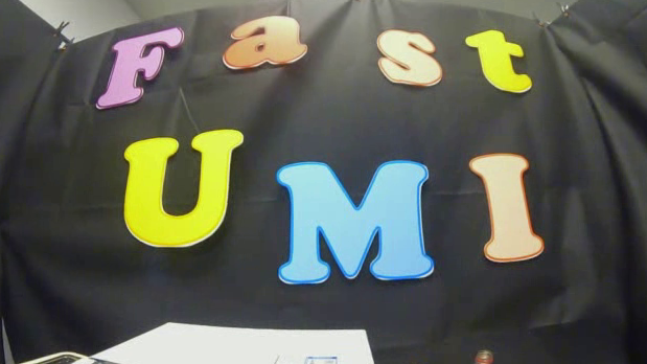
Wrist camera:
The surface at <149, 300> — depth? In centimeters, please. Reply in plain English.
67.0 centimetres, roughly.
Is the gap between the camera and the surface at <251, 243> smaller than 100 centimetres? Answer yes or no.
Yes
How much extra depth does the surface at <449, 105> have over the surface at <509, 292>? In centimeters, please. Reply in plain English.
It's 15.8 centimetres farther away.
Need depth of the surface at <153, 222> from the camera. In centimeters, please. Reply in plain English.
It's 71.7 centimetres away.
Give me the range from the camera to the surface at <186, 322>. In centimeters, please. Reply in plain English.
Somewhere near 65.6 centimetres.
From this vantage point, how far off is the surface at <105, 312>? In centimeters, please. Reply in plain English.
About 65.5 centimetres.
